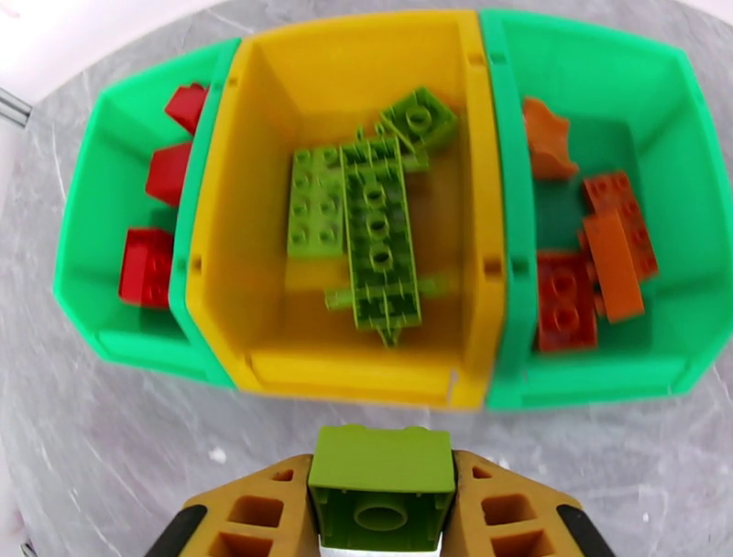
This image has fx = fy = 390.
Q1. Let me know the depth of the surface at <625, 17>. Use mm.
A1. Somewhere near 204 mm.

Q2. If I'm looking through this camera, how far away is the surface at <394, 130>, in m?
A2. The depth is 0.193 m.

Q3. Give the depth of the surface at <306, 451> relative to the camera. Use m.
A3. The depth is 0.207 m.

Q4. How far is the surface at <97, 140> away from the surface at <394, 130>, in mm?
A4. Best guess: 191 mm.

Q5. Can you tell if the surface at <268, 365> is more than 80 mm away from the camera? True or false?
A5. True

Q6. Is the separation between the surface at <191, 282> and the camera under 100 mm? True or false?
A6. False

